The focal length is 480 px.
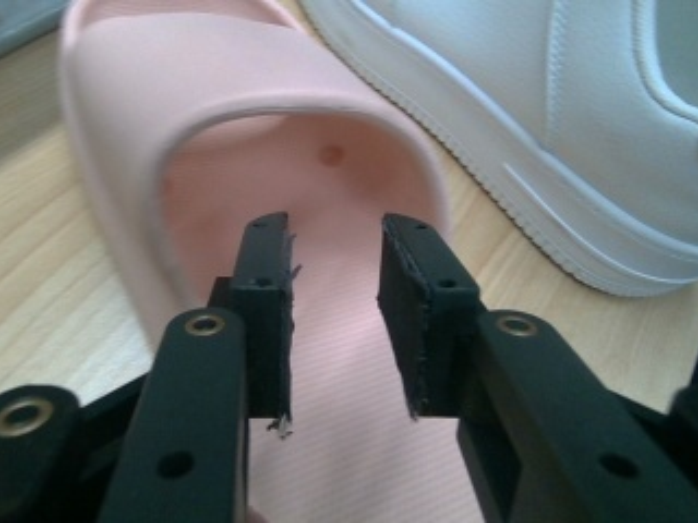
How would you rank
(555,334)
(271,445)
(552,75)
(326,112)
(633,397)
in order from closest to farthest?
(555,334)
(326,112)
(271,445)
(552,75)
(633,397)

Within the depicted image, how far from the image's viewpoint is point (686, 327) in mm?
211

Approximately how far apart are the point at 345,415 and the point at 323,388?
0.011 metres

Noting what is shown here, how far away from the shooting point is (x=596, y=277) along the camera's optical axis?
0.654 feet

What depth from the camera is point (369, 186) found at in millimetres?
172

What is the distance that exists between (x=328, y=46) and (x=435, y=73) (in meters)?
0.067

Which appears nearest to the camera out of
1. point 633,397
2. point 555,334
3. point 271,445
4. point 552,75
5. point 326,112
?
point 555,334

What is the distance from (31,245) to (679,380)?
0.251 meters

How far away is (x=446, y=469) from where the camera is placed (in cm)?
15.9

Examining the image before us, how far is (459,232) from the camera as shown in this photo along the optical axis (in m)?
0.204

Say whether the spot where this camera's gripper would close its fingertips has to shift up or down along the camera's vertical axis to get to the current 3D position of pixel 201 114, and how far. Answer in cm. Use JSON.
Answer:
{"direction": "up", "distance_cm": 3.2}

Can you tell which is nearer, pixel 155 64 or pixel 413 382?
pixel 413 382

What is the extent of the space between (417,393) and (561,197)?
0.421 feet

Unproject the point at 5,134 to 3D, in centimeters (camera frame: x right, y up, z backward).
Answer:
(-13.3, 5.0, -17.1)

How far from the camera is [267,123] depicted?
18.0cm

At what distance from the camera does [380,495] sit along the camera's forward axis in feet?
0.494

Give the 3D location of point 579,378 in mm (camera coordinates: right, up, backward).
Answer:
(31, -16, -68)

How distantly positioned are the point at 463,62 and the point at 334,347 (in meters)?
0.123

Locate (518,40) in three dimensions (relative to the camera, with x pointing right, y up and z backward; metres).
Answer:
(0.060, 0.079, -0.174)

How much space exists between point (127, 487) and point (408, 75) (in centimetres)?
20.1

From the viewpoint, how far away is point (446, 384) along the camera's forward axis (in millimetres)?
88

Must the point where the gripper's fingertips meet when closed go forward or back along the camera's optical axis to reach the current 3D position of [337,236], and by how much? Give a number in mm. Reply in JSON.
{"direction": "forward", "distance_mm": 63}

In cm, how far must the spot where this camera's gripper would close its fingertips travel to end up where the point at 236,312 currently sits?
3.8

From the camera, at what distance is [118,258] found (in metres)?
0.156

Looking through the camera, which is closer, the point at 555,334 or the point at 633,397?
the point at 555,334

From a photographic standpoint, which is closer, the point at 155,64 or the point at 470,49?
the point at 155,64

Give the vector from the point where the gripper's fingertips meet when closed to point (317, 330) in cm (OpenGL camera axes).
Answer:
(-1.1, -2.3, -5.7)
